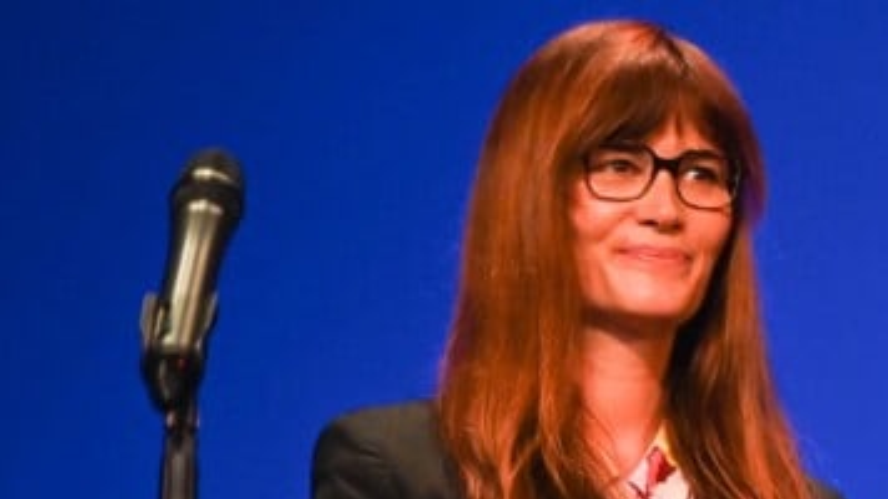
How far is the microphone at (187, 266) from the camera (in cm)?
926.9
